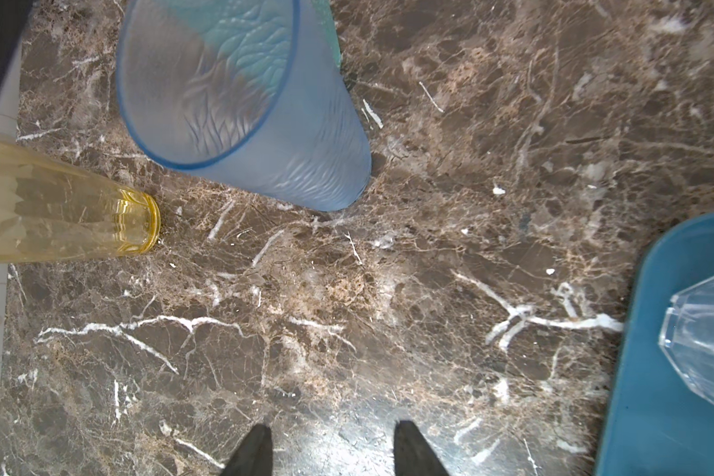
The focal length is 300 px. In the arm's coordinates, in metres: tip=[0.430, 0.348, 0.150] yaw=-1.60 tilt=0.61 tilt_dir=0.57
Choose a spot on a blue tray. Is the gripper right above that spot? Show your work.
Blue tray: at (673, 442)
Spot straight below the gripper: (401, 348)
Error right in the picture: about 0.147 m
Error up in the picture: about -0.034 m
Picture right, in the arm's axes = (cos(yaw), sin(yaw)) = (cos(-1.60), sin(-1.60)) = (-0.029, -1.000)
Picture up, in the arm's axes = (-sin(yaw), cos(yaw)) = (1.000, -0.029)
Move = error right * picture right + error up * picture up = 0.147 * (-0.029, -1.000) + (-0.034) * (1.000, -0.029) = (-0.038, -0.146) m
New position = tip + move = (0.430, 0.348) + (-0.038, -0.146) = (0.392, 0.202) m
Distance to move = sqrt((-0.038)^2 + (-0.146)^2) = 0.151 m
Lined up (within 0.02 m)? 0.151 >= 0.02, so no
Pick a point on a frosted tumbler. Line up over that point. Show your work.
Frosted tumbler: at (285, 122)
Spot straight below the gripper: (401, 348)
Error right in the picture: about -0.019 m
Error up in the picture: about 0.097 m
Picture right, in the arm's axes = (cos(yaw), sin(yaw)) = (cos(-1.60), sin(-1.60)) = (-0.029, -1.000)
Picture up, in the arm's axes = (-sin(yaw), cos(yaw)) = (1.000, -0.029)
Move = error right * picture right + error up * picture up = -0.019 * (-0.029, -1.000) + 0.097 * (1.000, -0.029) = (0.098, 0.016) m
New position = tip + move = (0.430, 0.348) + (0.098, 0.016) = (0.528, 0.364) m
Distance to move = sqrt(0.098^2 + 0.016^2) = 0.099 m
Lined up before the move (within 0.02 m)? 0.099 >= 0.02, so no
